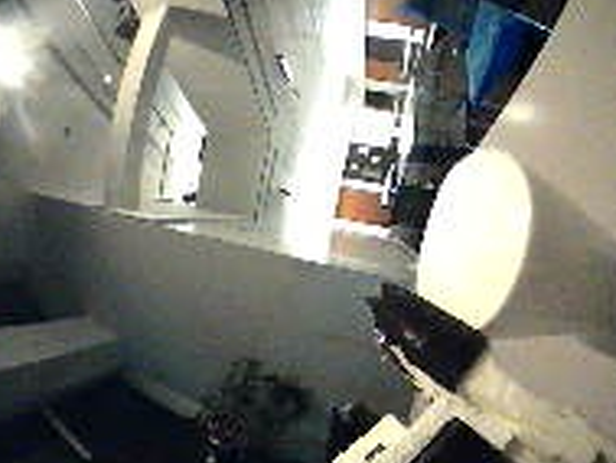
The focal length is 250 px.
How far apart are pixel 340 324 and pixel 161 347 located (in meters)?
1.89

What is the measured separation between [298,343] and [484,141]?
1824mm

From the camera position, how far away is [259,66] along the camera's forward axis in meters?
3.26

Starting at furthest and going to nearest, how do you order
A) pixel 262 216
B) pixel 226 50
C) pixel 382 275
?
pixel 262 216 > pixel 226 50 > pixel 382 275

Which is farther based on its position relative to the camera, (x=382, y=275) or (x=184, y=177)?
(x=184, y=177)

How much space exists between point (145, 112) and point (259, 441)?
12.159ft

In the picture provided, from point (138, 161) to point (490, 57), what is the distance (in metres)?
3.35

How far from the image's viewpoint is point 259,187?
379.4 cm

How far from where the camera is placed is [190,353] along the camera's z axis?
82.09 inches

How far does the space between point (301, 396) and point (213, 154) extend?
368.8 centimetres

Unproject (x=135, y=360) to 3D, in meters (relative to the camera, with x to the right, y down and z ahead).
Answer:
(-2.045, 1.447, 2.276)

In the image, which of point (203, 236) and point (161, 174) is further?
point (161, 174)

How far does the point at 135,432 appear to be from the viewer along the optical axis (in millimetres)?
1645

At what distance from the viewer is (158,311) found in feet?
7.06

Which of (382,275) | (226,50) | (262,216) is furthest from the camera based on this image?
(262,216)

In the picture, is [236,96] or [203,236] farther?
[236,96]

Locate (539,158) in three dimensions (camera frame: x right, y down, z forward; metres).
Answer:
(0.397, -0.138, 0.310)

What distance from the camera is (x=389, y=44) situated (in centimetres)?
450.1

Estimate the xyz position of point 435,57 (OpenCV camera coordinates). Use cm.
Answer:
(203.8, -295.0, 327.0)

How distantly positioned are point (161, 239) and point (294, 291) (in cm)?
136.2

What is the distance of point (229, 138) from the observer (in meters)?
3.79

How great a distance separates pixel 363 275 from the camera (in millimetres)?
1762

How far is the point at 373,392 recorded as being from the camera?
1.73 metres
